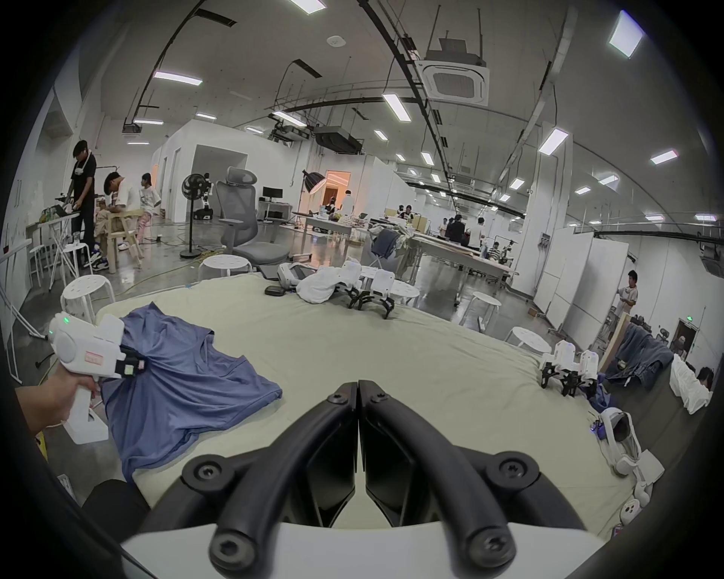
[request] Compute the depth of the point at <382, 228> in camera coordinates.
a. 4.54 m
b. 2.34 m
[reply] b
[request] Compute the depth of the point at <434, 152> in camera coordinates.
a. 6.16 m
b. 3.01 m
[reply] a
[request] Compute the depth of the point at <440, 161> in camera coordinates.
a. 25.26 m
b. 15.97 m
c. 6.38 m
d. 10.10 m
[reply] c
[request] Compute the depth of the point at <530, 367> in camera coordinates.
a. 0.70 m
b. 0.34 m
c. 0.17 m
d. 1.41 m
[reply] a
